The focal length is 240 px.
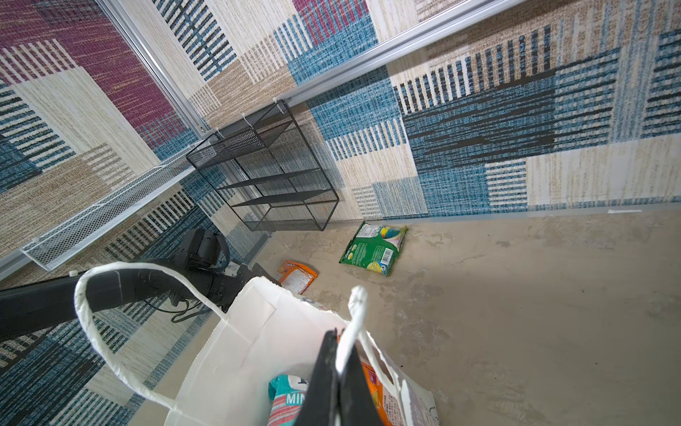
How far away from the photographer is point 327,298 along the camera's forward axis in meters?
0.568

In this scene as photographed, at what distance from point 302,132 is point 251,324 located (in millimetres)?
509

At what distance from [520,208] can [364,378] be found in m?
0.615

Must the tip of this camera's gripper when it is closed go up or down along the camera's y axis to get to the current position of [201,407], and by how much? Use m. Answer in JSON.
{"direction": "down", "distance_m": 0.124}

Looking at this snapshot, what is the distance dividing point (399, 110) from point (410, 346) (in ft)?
1.426

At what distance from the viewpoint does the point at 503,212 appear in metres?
0.538

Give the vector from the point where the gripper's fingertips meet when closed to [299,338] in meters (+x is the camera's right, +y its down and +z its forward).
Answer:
(-0.043, 0.092, 0.190)

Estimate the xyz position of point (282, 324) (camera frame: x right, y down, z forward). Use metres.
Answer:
(-0.063, 0.125, 0.281)

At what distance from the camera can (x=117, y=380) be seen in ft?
2.003

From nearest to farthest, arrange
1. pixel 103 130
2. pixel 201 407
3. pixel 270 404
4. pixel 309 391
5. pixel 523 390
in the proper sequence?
pixel 309 391, pixel 201 407, pixel 270 404, pixel 523 390, pixel 103 130

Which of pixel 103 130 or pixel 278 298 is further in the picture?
pixel 103 130

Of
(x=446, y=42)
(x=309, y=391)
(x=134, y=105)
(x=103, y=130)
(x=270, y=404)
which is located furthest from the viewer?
(x=134, y=105)

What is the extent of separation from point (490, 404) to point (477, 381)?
2.7 centimetres

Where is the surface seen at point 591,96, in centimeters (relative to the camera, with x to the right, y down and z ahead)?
(40.6, -17.1, 38.1)

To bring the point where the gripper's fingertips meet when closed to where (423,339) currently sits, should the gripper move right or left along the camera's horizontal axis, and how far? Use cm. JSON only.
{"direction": "right", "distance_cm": 14.8}

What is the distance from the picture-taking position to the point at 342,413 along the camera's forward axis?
60mm

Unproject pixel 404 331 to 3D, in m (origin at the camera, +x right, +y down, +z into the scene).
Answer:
(0.122, 0.203, 0.431)

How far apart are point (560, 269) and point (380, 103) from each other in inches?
17.14

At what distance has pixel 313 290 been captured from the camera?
60.9cm

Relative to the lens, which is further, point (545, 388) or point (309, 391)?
point (545, 388)

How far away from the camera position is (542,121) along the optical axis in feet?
1.403

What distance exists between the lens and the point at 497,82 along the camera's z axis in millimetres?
421

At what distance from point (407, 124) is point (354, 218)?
33.3cm

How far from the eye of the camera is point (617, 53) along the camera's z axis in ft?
1.125

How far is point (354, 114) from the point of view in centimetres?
57.0

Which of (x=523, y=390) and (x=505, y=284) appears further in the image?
(x=505, y=284)

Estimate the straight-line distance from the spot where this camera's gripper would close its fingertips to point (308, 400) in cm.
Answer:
3.2
